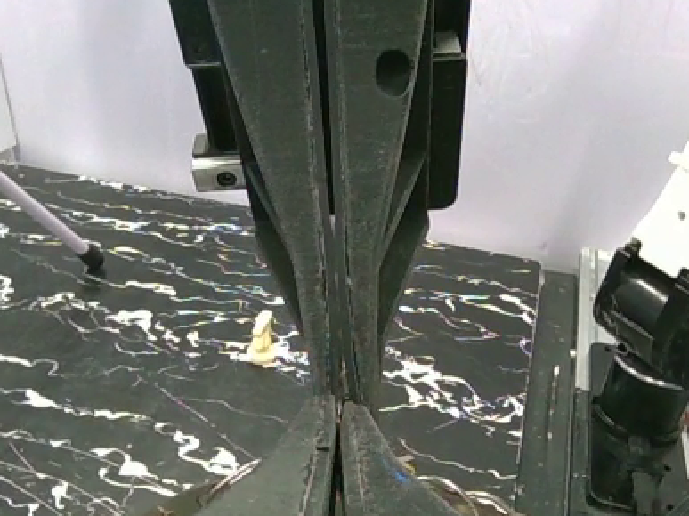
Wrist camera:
Query: If I drew a straight line from the surface at (476, 292) to the surface at (451, 226), how long would it be?
A: 0.07 m
B: 0.56 m
C: 0.14 m
D: 0.28 m
Result: C
Query: Is the surface at (182, 100) at a shallower depth than the surface at (476, 292)?
A: No
B: Yes
Result: A
Query: Is the surface at (182, 470) nearer the camera than the surface at (114, 228) is?
A: No
B: Yes
Result: B
